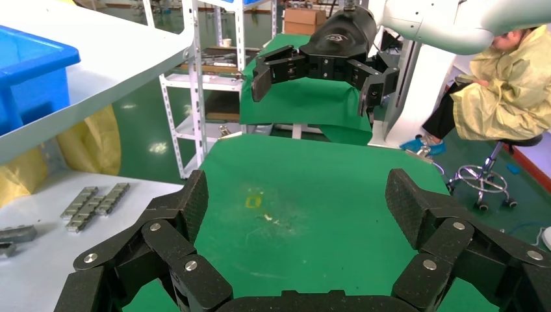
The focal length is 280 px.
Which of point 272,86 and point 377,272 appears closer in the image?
point 377,272

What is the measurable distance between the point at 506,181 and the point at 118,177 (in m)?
2.500

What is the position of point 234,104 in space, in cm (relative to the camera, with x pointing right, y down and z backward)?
(-28.2, -37.1, -192.0)

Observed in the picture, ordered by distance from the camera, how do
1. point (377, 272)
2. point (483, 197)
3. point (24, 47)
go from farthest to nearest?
point (483, 197) → point (377, 272) → point (24, 47)

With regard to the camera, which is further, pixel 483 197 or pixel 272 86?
pixel 483 197

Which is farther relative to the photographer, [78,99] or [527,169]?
[527,169]

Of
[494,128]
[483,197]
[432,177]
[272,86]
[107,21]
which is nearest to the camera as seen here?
[107,21]

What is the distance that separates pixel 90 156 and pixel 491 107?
1.864 metres

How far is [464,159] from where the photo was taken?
2295 mm

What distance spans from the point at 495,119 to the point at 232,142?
59.93 inches

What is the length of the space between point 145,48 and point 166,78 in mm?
1046

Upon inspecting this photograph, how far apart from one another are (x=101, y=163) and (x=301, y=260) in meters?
0.676

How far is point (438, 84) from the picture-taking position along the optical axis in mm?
1613

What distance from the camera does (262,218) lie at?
0.550m

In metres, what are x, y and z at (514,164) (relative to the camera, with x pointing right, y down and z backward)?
(1.940, 0.036, -2.277)

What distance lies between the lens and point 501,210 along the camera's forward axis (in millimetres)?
1792

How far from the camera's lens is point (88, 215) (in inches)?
25.60

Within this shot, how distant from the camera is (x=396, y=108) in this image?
5.930 feet

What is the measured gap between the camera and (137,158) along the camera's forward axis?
1984 millimetres

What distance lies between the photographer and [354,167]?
714 mm

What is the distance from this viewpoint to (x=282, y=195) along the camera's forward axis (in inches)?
23.95

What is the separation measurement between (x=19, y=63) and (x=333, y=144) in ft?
2.207

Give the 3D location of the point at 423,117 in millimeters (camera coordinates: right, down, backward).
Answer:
(915, -260, -1752)
